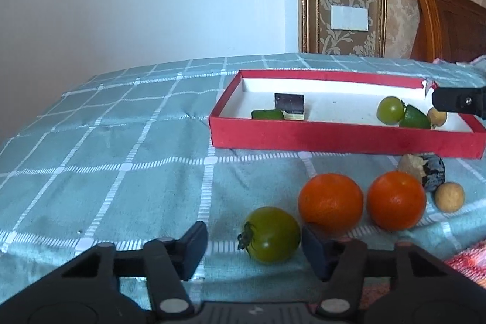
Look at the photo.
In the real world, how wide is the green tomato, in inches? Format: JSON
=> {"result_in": 1.3}
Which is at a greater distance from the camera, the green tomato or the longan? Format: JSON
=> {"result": "longan"}
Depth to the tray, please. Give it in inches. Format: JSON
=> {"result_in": 9.8}
